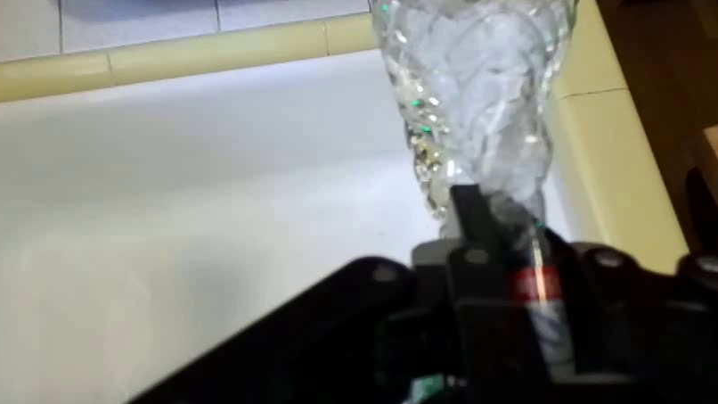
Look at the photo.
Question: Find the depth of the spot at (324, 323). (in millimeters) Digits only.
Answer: 107

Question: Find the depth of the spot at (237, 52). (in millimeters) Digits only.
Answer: 477

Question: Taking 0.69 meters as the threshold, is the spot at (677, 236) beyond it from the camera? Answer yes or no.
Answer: No.

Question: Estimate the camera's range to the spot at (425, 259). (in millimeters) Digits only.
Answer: 139

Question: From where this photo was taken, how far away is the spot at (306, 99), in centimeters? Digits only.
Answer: 50.3

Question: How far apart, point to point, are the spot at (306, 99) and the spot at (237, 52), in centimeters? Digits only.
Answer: 6.4

